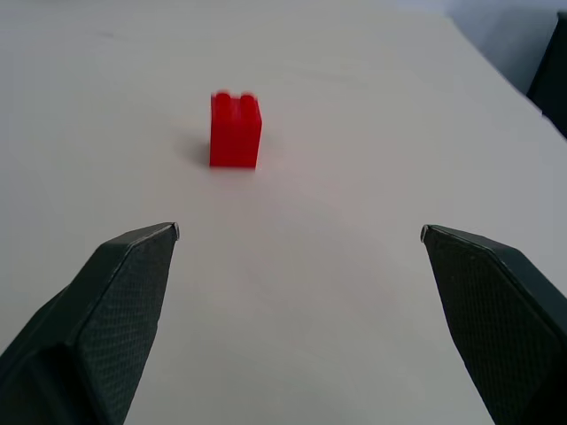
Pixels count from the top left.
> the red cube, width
3 cm
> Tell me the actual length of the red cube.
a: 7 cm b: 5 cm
b
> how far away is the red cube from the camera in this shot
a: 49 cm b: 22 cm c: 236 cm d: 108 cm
b
